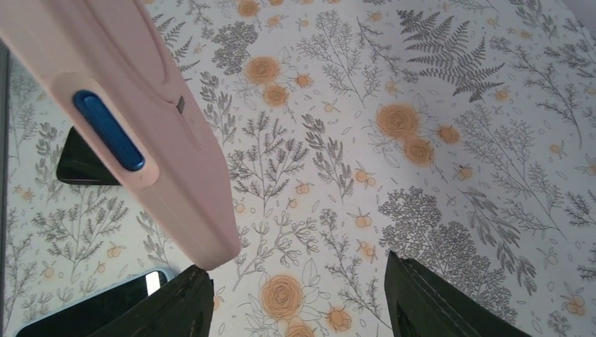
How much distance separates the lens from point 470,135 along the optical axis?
32.3cm

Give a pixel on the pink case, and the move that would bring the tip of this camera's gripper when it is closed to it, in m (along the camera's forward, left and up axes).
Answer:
(133, 126), offset (-0.030, 0.038, 0.044)

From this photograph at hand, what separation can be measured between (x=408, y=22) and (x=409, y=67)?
69 mm

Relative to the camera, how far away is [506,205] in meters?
0.296

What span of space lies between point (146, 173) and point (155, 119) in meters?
0.015

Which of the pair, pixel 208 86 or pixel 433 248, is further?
pixel 208 86

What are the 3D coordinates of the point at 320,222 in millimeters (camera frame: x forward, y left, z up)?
(302, -21, -52)

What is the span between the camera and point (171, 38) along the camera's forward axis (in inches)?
15.66

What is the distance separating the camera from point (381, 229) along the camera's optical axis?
29.6 centimetres

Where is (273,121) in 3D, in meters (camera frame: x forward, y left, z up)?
(0.345, 0.030, 0.057)

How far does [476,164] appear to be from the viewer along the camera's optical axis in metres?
0.312

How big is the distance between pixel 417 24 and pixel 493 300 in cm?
32.3

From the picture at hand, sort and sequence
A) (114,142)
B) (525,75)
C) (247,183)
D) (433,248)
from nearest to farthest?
(114,142) → (433,248) → (247,183) → (525,75)

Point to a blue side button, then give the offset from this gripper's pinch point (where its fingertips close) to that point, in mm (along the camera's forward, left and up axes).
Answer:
(109, 130), offset (-31, 43, 43)

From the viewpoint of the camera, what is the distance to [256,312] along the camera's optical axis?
0.278 metres

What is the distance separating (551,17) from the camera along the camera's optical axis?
1.211ft

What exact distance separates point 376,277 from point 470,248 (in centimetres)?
9.4

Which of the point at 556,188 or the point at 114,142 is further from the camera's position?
the point at 556,188

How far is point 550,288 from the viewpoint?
268mm
